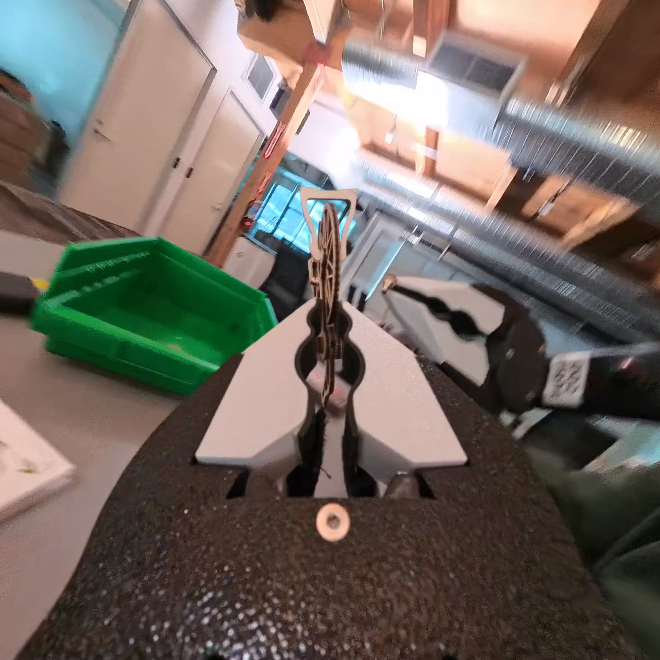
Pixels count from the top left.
Question: which one is more distant the wooden bicycle model at [326, 256] or the grey table at [70, 410]
Answer: The grey table

Question: which one is more distant the point at [179, 418] or the point at [225, 88]
Answer: The point at [225, 88]

Question: which one is more distant the green plastic bin at [143, 307] or the point at [564, 192]
Answer: The point at [564, 192]

Question: which one is more distant the point at [319, 122] or the point at [150, 176]
Answer: The point at [319, 122]

Question: which one is more distant the point at [611, 484] or the point at [625, 349]
Answer: The point at [611, 484]

Question: How far off is the green plastic bin at [143, 307] from the wooden bicycle model at [326, 256]? Roughly is fine. Write numbers in words.
Answer: Forty-two centimetres

